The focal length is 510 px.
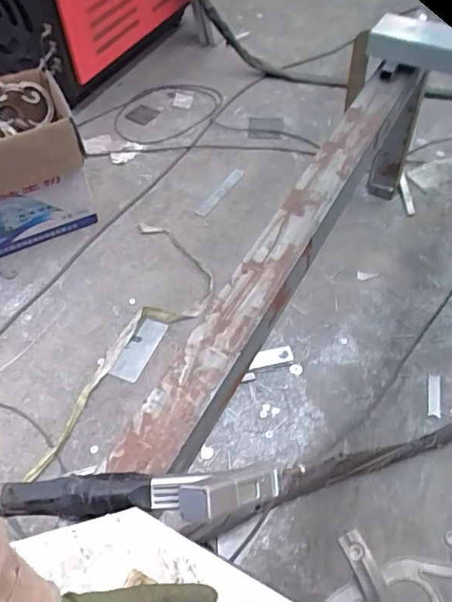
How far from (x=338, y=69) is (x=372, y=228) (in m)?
1.444

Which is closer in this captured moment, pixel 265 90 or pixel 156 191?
pixel 156 191

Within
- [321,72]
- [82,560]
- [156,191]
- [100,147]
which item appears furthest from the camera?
[321,72]

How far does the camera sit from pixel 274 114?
2005 mm

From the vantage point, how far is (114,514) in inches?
19.87

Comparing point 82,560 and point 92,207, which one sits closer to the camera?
point 82,560

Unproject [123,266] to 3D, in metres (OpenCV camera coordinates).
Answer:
(-0.301, -0.101, 1.501)

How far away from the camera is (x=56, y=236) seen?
1.563 m

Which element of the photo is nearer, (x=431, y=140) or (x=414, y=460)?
(x=414, y=460)

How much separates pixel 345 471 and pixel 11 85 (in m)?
1.302

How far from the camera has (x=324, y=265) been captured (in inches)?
56.97

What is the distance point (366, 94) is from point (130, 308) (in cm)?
77.8

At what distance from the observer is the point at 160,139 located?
6.115 feet

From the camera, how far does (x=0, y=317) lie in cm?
138.6

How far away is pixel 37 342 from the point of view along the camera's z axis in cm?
132.8

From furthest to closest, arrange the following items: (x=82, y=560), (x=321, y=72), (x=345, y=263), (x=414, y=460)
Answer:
(x=321, y=72) → (x=345, y=263) → (x=414, y=460) → (x=82, y=560)

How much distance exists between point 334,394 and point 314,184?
527 mm

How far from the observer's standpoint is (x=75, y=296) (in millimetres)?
1424

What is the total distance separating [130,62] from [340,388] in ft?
5.153

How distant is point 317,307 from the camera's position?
138.3 cm

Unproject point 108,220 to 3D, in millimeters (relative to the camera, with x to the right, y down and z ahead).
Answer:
(-368, -250, 1599)

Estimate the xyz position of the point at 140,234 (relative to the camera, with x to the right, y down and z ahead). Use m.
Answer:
(-0.262, -0.202, 1.563)

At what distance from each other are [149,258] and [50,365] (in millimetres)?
432
